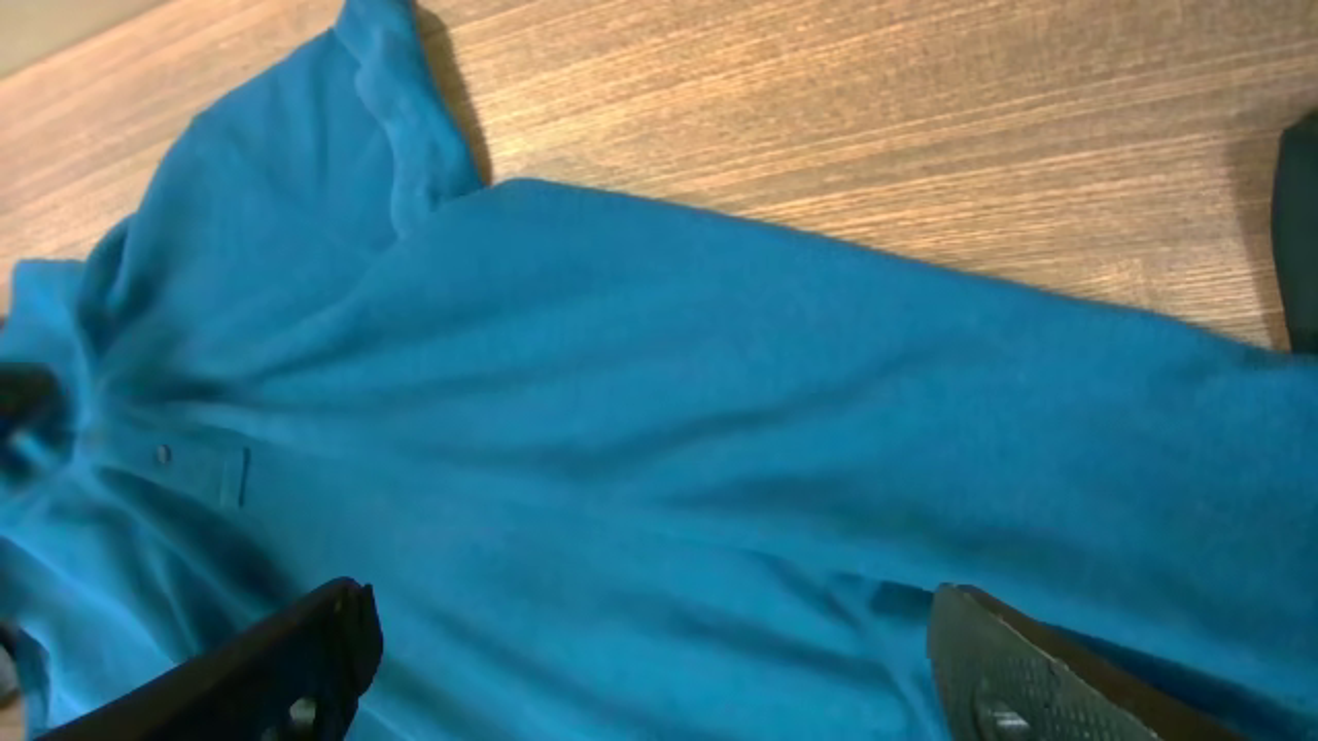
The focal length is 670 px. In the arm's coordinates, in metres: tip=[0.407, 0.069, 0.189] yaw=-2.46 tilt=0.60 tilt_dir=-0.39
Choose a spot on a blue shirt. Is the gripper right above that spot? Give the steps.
Blue shirt: at (655, 429)
Where the gripper would land: (799, 492)
Error right in the image ≈ -0.064 m
Error up in the image ≈ 0.026 m
Image right, in the arm's axes = (cos(yaw), sin(yaw)) = (cos(-2.46), sin(-2.46)) = (-0.777, -0.630)
Image up, in the arm's axes = (-sin(yaw), cos(yaw)) = (0.630, -0.777)
Move = error right × image right + error up × image up = -0.064 × (-0.777, -0.630) + 0.026 × (0.630, -0.777) = (0.066, 0.020) m
New position = tip + move = (0.407, 0.069) + (0.066, 0.020) = (0.473, 0.089) m
Length of the move = √(0.066² + 0.020²) = 0.069 m
Lined up (within 0.02 m)? 0.069 ≥ 0.02, so no
